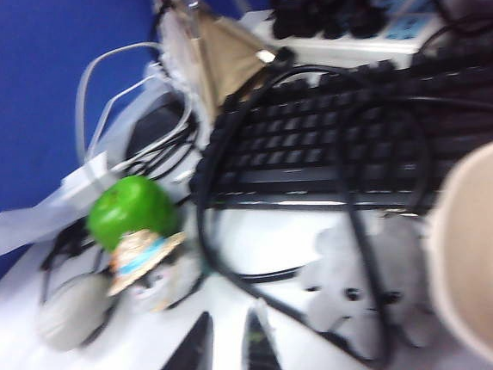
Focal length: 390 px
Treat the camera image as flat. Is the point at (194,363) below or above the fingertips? In the camera image, the point at (194,363) is below the fingertips.
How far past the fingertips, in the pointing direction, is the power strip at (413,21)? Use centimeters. 33.8 centimeters.
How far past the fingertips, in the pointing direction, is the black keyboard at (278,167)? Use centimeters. 23.0 centimeters.
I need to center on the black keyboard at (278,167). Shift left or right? Right, I think.
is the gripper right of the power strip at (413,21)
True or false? false
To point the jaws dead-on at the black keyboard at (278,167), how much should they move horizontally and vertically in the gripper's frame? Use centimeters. Shift 1.6 centimeters to the right and 10.2 centimeters down.
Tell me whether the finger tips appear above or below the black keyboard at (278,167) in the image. In the image, the finger tips are below the black keyboard at (278,167).
